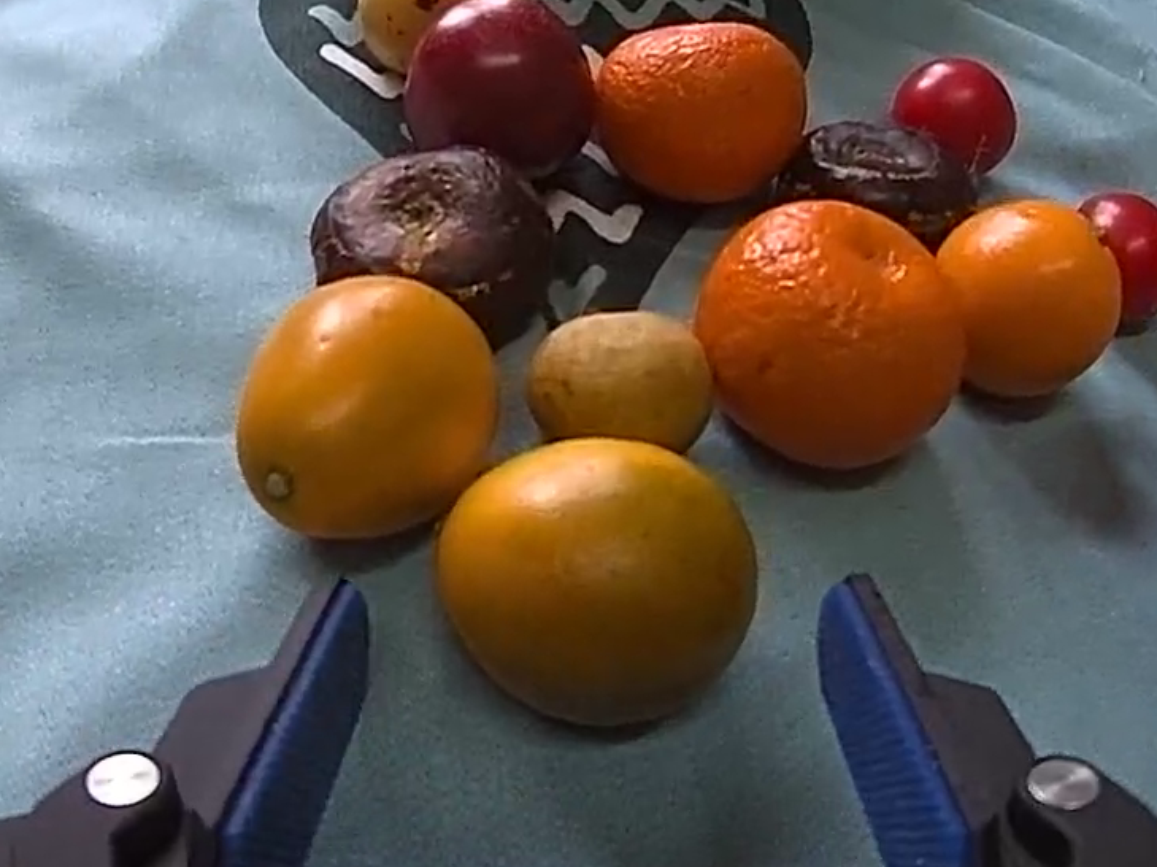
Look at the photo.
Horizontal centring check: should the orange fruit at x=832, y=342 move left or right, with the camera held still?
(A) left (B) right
A
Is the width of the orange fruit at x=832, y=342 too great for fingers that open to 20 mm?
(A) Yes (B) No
A
